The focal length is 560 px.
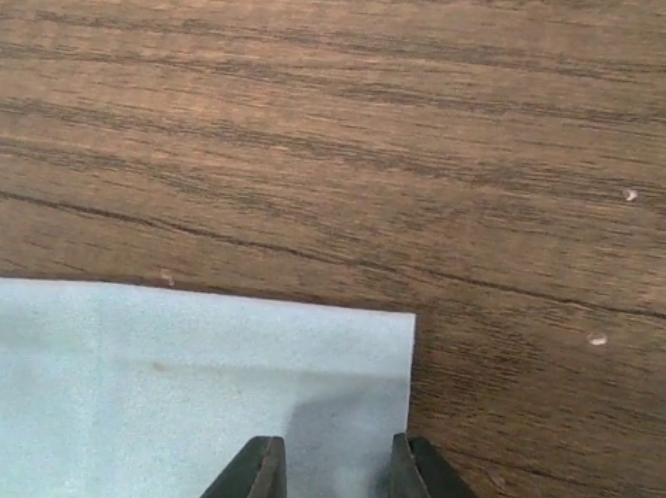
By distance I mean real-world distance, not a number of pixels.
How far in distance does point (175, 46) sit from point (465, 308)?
8.8cm

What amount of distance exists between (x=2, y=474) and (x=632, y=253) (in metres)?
0.13

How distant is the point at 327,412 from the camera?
0.10 meters

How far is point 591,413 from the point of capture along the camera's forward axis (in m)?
0.09

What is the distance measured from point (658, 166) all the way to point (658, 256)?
0.055 feet

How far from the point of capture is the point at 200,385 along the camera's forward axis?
0.348 feet

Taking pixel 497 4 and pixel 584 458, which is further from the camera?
pixel 497 4

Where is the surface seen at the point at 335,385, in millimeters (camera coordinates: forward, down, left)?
(101, 25, -1)

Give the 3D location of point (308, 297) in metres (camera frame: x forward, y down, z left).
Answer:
(0.108, 0.009, 0.005)

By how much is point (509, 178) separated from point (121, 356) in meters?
0.08

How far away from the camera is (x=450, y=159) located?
110 millimetres

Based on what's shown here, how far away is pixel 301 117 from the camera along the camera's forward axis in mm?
118

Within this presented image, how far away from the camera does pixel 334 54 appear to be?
0.394 ft

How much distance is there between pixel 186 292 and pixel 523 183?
0.07 meters

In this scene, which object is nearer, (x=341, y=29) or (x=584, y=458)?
(x=584, y=458)

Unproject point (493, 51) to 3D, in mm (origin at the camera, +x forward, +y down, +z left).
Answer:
(114, -40, -32)

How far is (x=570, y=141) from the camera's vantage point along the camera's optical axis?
0.11 meters

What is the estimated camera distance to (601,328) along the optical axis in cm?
9.7

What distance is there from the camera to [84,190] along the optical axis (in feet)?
0.41

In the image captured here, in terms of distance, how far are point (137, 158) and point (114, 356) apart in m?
0.04
